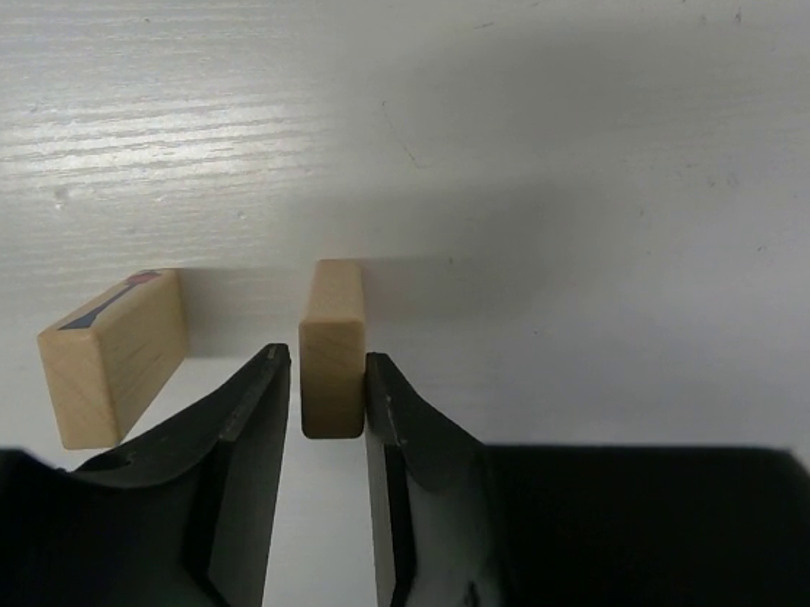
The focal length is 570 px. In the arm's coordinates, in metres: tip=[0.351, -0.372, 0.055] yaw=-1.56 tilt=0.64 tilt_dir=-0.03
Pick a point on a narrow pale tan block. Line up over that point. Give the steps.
Narrow pale tan block: pixel (332, 331)
Spot straight below the gripper: (323, 360)
Offset right in the picture ≈ 0.002 m
Offset up in the picture ≈ 0.014 m
Picture right, in the arm's axes = (cos(yaw), sin(yaw)) = (cos(-1.56), sin(-1.56)) = (0.011, -1.000)
Picture up, in the arm's axes = (-sin(yaw), cos(yaw)) = (1.000, 0.011)
Move = offset right × picture right + offset up × picture up = 0.002 × (0.011, -1.000) + 0.014 × (1.000, 0.011) = (0.014, -0.002) m
Target = tip + move = (0.351, -0.372) + (0.014, -0.002) = (0.365, -0.374) m
Length of the move = √(0.014² + (-0.002)²) = 0.014 m
Lined up before moving (within 0.02 m)? 0.014 < 0.02, so yes
